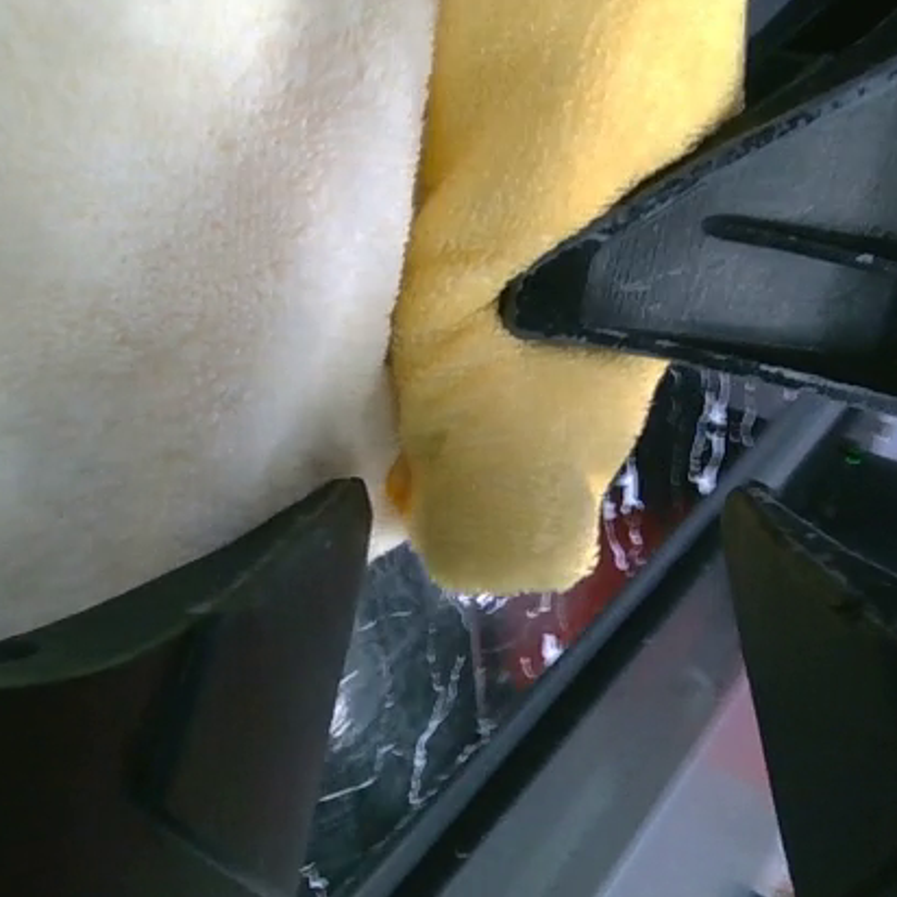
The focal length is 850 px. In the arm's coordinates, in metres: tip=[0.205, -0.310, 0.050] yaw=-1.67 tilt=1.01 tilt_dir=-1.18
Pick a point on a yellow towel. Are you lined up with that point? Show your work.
Yellow towel: pixel (591, 7)
Spot straight below the gripper: (543, 505)
Offset right in the picture: about -0.001 m
Offset up in the picture: about 0.080 m
Picture right, in the arm's axes = (cos(yaw), sin(yaw)) = (cos(-1.67), sin(-1.67)) = (-0.099, -0.995)
Picture up, in the arm's axes = (-sin(yaw), cos(yaw)) = (0.995, -0.099)
Move = offset right * picture right + offset up * picture up = -0.001 * (-0.099, -0.995) + 0.080 * (0.995, -0.099) = (0.080, -0.007) m
New position = tip + move = (0.205, -0.310) + (0.080, -0.007) = (0.285, -0.317) m
Distance to move = sqrt(0.080^2 + (-0.007)^2) = 0.080 m
Lined up (within 0.02 m)? 0.080 >= 0.02, so no
